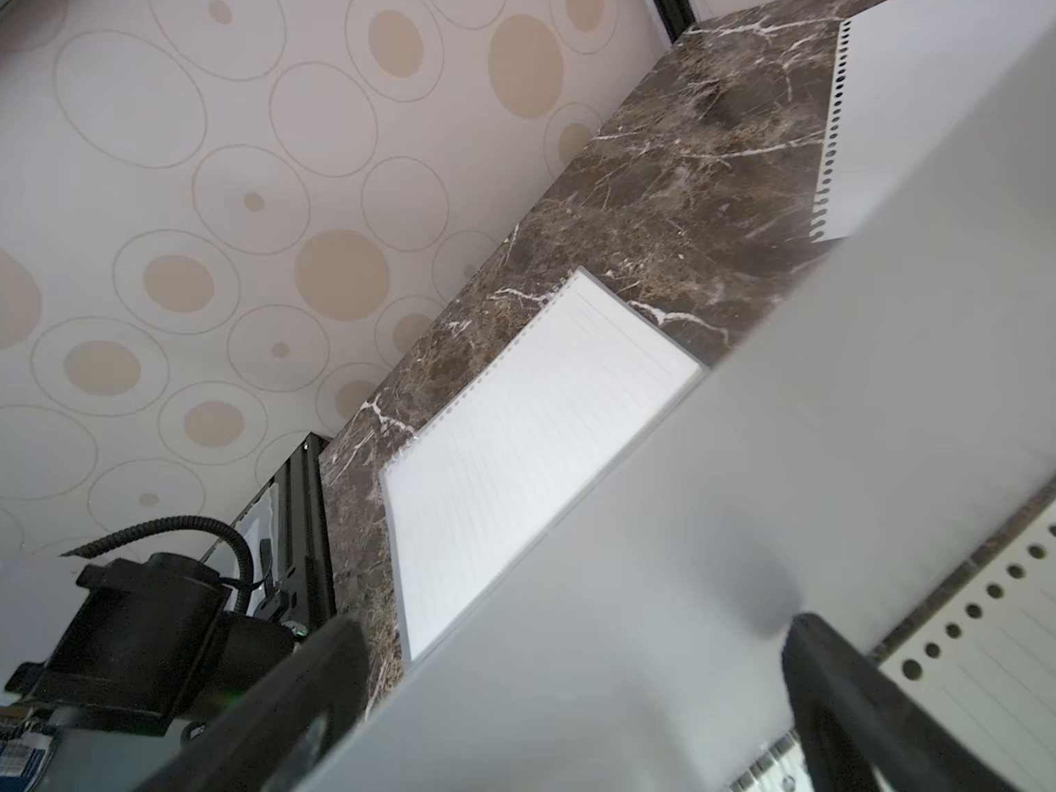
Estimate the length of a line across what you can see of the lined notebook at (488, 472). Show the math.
Actual size ≈ 26.0 cm
Endpoints: (395, 568), (642, 318)
Size in the image = sqrt((642 - 395)^2 + (568 - 318)^2) = 351 px
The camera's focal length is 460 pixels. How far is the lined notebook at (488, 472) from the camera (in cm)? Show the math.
Depth = focal length * actual size / size in the image = 460 * 26.0 / 351 = 34.1 cm
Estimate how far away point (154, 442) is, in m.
0.528
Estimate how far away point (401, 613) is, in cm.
32.5
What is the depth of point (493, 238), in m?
0.645
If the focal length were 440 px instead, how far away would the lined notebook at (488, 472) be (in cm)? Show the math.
Depth = focal length * actual size / size in the image = 440 * 26.0 / 351 = 32.6 cm
